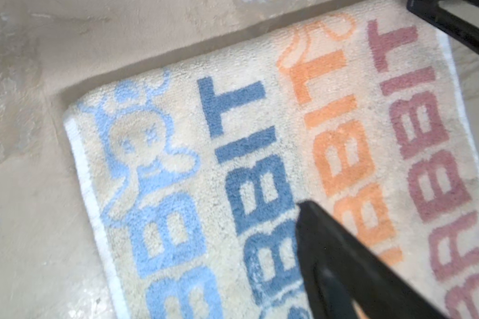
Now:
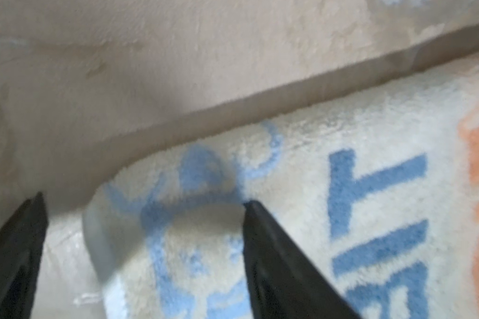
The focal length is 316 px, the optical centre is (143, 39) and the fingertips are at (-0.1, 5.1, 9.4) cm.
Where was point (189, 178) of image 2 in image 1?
[120, 95]
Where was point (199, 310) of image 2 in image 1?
[133, 177]
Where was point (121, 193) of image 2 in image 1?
[83, 104]
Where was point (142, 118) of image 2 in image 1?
[109, 58]
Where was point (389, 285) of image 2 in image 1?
[256, 169]
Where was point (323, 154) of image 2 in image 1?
[193, 79]
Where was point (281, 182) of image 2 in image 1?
[171, 96]
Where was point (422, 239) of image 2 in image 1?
[274, 138]
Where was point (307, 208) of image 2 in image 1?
[190, 114]
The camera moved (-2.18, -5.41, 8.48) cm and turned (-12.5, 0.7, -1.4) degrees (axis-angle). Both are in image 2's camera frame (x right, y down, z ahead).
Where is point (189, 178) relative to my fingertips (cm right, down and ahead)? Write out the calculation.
Match in image 1: (120, 95)
Lens distortion: small
With the camera's turn undone = (120, 95) rotated by (12.5, -0.7, 1.4) degrees = (116, 25)
Parallax in y = 25 - 178 = -153 px
Pixels from centre = 25 - 39 = -14 px
Depth = (focal length × move down - pixels from centre × move ahead) / parallax = (316 × (-5.41) - (-14) × 8.48) / (-153) = (-1709.56 - (-118.72)) / (-153) = -1590.84 / (-153) = 10.4 cm
Right of the camera ≈ 1.5 cm
Down from the camera ≈ 4.3 cm
Offset = (right, down, depth) - fingertips = (1.5, 4.3, 10.4) - (-0.1, 5.1, 9.4) = (1.6, -0.8, 1.0) cm
Between the fingers? maybe
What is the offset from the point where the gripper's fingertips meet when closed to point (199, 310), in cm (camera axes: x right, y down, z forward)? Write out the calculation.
Match in image 1: (133, 177)
Lens distortion: small
With the camera's turn undone = (133, 177) rotated by (12.5, -0.7, 1.4) degrees = (128, 101)
Parallax in y = 101 - 310 = -209 px
Pixels from centre = 101 - 39 = 62 px
Depth = (focal length × move down - pixels from centre × move ahead) / parallax = (316 × (-5.41) - 62 × 8.48) / (-209) = (-1709.56 - 525.76) / (-209) = -2235.32 / (-209) = 10.7 cm
Right of the camera ≈ 1.9 cm
Down from the camera ≈ 8.6 cm
Offset = (right, down, depth) - fingertips = (1.9, 8.6, 10.7) - (-0.1, 5.1, 9.4) = (2.0, 3.5, 1.3) cm
Between the fingers? no
